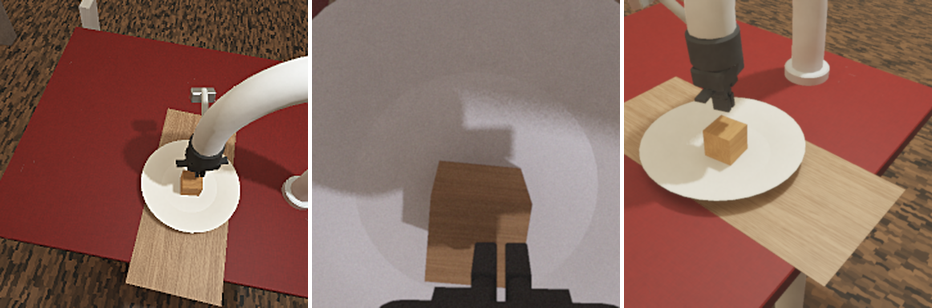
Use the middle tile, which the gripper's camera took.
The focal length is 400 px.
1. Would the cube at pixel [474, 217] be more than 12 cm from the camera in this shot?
Yes.
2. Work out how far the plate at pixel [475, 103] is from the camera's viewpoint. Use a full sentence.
The plate at pixel [475, 103] appears at a camera distance of 22.3 cm.
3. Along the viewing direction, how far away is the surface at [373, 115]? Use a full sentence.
The depth of the surface at [373, 115] is 22.6 cm.
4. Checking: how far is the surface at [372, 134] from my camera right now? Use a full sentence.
Seen from the camera, the surface at [372, 134] lies at a depth of 23.0 cm.
